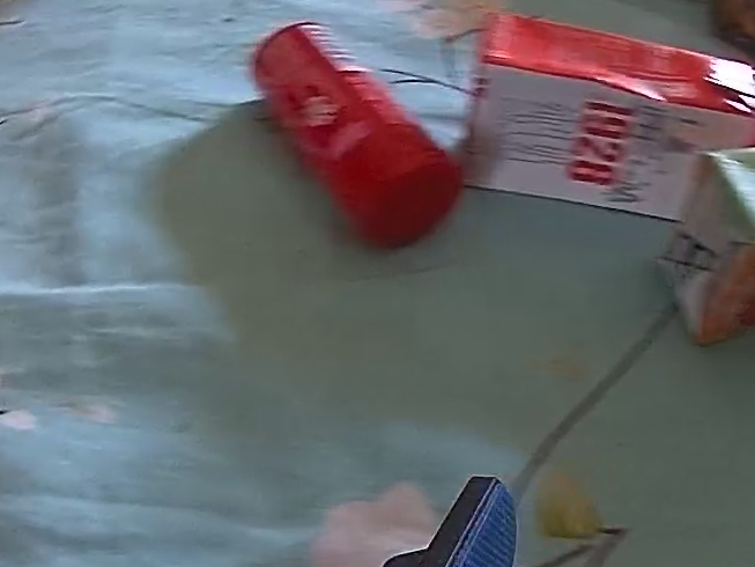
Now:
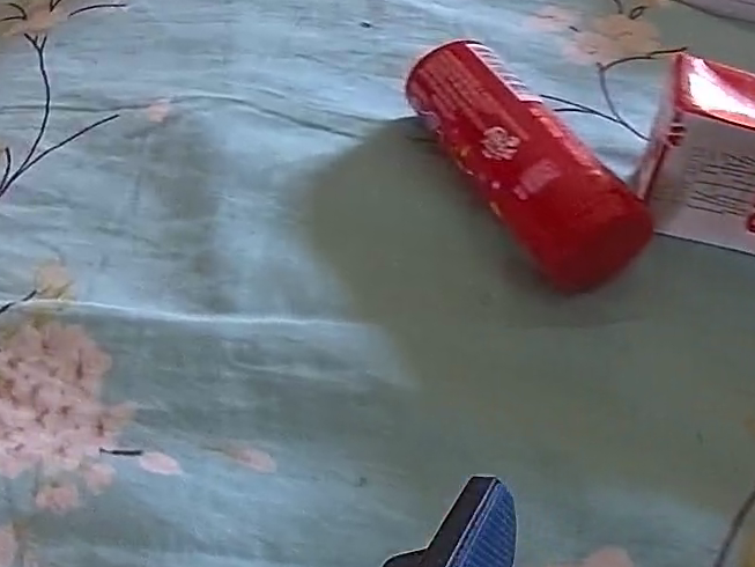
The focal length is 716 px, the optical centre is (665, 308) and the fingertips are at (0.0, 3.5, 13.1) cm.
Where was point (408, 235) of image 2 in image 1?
[243, 205]
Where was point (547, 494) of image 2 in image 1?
[346, 433]
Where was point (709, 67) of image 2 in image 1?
[518, 20]
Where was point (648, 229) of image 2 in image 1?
[457, 181]
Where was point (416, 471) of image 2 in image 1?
[234, 417]
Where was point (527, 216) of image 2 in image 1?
[342, 177]
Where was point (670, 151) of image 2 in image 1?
[480, 104]
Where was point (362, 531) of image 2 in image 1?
[185, 473]
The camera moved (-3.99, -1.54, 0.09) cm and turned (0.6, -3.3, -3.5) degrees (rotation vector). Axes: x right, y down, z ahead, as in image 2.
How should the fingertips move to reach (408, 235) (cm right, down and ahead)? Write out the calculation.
Same point in image 1: (243, 205)
Lens distortion: too large to triangulate
Depth by eye ≈ 18.7 cm
Right of the camera ≈ -7.1 cm
Down from the camera ≈ -2.0 cm
Offset = (right, down, depth) - fingertips = (-7.1, -2.0, 18.7) - (0.0, 3.5, 13.1) = (-7.1, -5.5, 5.6) cm
Is that point where the fingertips would close? no
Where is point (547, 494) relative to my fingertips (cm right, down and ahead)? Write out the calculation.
Same point in image 1: (346, 433)
Lens distortion: too large to triangulate
Depth by eye ≈ 15.5 cm
Right of the camera ≈ -2.7 cm
Down from the camera ≈ 4.2 cm
Offset = (right, down, depth) - fingertips = (-2.7, 4.2, 15.5) - (0.0, 3.5, 13.1) = (-2.7, 0.7, 2.4) cm
Is that point where the fingertips would close? no
